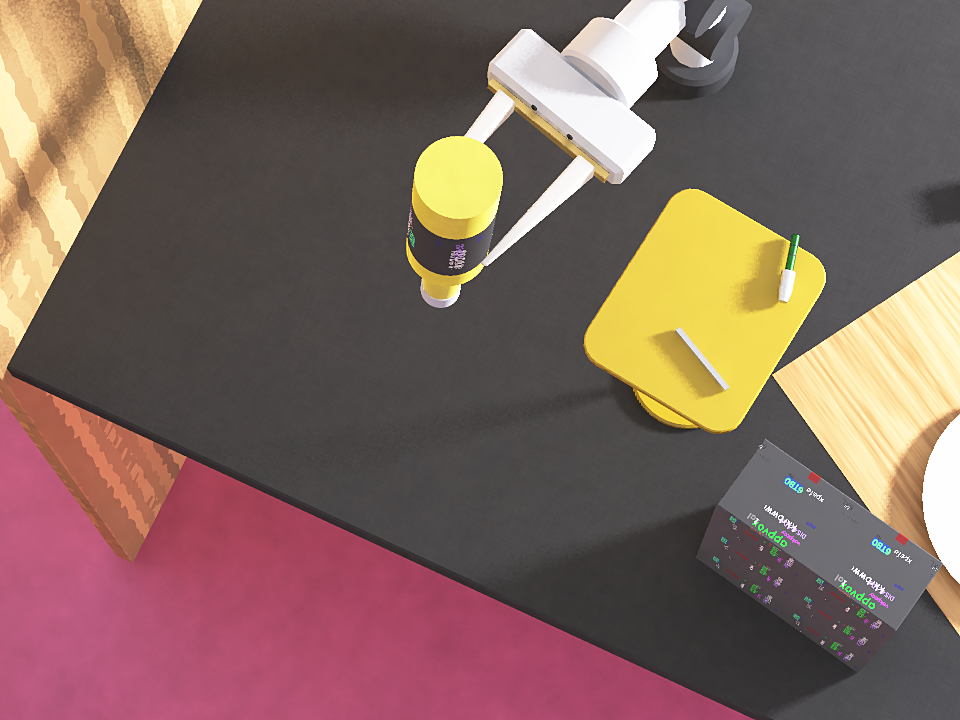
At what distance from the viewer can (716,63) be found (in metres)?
2.179

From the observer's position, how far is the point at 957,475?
2111 mm

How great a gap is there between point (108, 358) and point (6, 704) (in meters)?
0.858

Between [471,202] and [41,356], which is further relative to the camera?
[41,356]

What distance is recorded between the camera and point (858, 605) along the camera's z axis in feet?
6.197

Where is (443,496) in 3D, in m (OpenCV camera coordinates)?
(-0.030, 0.110, 2.119)

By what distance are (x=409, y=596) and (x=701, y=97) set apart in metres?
0.899

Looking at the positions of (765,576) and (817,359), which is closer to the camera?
(765,576)

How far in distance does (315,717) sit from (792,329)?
109.7 centimetres

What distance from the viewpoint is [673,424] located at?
2127 millimetres

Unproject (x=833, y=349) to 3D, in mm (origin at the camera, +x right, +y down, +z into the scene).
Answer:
(290, -9, 2150)

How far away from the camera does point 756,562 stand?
198.1 cm

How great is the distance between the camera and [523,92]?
74.87 inches

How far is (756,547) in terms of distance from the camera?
194.0 centimetres

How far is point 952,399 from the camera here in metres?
2.138

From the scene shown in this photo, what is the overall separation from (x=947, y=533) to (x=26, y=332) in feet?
2.518

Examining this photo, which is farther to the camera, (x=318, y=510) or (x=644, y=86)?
(x=318, y=510)
